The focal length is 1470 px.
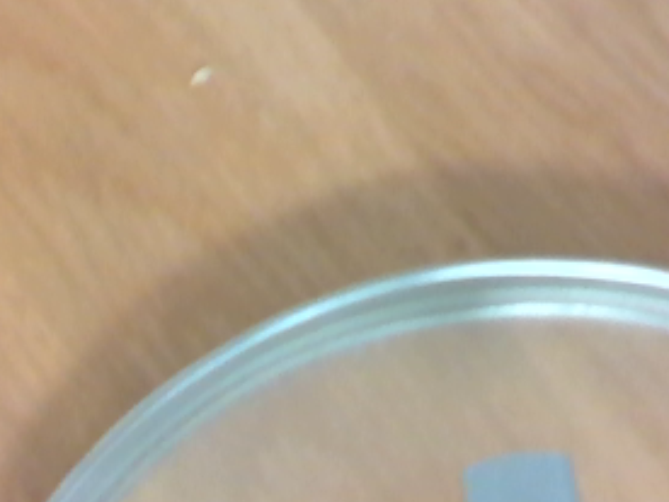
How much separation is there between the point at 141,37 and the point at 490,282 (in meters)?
0.066

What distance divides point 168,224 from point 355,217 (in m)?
0.028

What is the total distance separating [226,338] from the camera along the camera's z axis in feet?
0.711

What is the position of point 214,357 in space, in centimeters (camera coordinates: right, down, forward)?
(-1.7, 1.5, 20.8)

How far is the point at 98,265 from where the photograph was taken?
0.718ft

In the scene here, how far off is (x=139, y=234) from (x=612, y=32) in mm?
78

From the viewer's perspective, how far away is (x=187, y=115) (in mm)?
223

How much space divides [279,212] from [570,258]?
0.044m

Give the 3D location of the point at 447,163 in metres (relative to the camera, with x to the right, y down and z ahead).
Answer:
(0.017, -0.013, 0.222)

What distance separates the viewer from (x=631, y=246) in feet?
0.720

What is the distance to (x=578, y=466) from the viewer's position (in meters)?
0.212

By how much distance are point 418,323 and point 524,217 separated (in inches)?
0.92

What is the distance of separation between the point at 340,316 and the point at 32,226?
4.9 cm

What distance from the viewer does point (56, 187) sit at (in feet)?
0.725

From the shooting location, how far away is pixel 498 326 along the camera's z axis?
21.5cm

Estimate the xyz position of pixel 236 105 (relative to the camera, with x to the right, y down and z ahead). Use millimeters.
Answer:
(-15, -22, 224)

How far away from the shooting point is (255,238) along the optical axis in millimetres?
220

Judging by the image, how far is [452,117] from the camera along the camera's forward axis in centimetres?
22.3
